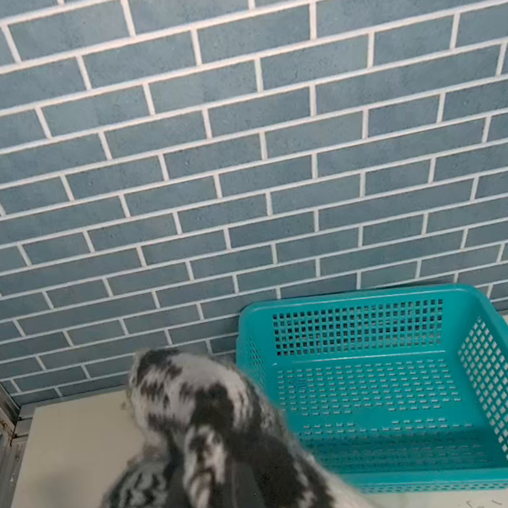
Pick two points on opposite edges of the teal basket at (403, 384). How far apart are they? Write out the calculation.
Real span ≈ 25.1 cm
Edge pixels: (397, 288), (414, 491)
Apparent span = √((414 - 397)² + (491 - 288)²) = 204 px
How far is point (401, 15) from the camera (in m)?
0.453
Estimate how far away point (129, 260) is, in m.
0.611
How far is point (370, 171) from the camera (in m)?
0.558
